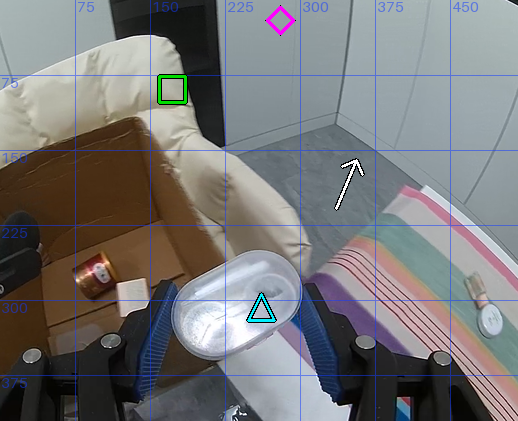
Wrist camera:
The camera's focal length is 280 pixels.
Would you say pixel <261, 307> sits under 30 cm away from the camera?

yep

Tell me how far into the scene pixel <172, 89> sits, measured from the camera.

The distance from the camera to pixel <172, 89> comes out to 49.4 cm.

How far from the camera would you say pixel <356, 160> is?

Seen from the camera, pixel <356, 160> lies at a depth of 135.5 cm.

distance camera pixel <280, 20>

From the viewpoint of this photo, pixel <280, 20> is 96.5 cm away.

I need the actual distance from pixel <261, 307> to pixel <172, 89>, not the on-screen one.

The straight-line distance between pixel <261, 307> and pixel <172, 89> is 50.7 cm.

